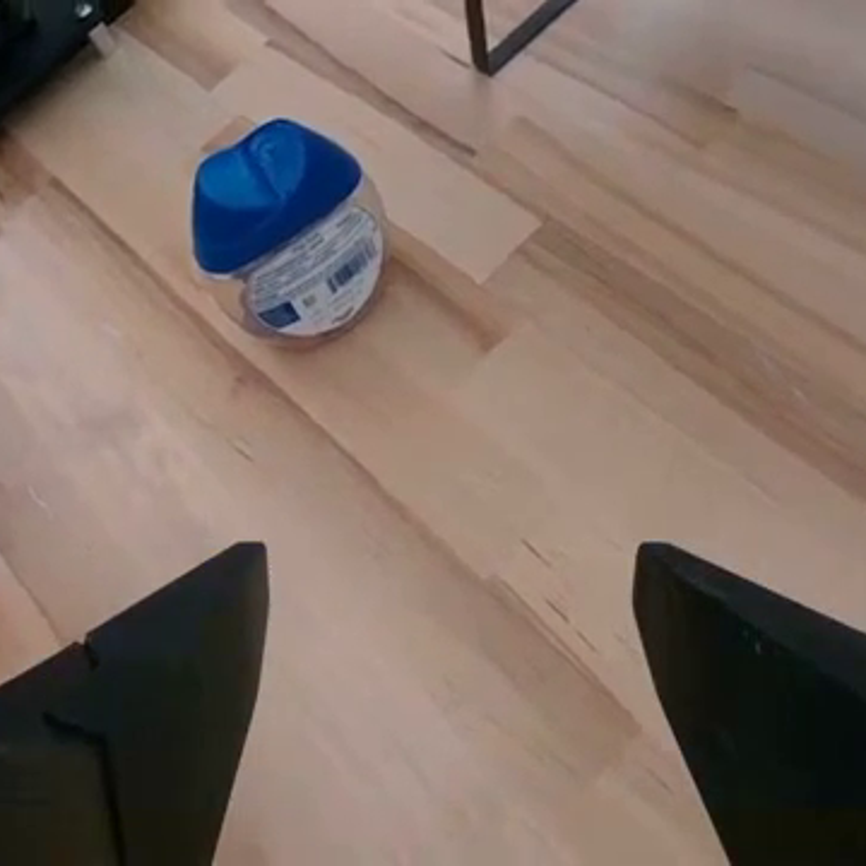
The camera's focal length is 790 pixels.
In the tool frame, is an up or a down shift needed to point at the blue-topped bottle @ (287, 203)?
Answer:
Move the gripper up.
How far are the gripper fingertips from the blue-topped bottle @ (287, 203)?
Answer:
I'd put it at 19.8 centimeters.
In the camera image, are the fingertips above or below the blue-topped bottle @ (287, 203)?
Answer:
The fingertips appear below the blue-topped bottle @ (287, 203) in the camera image.
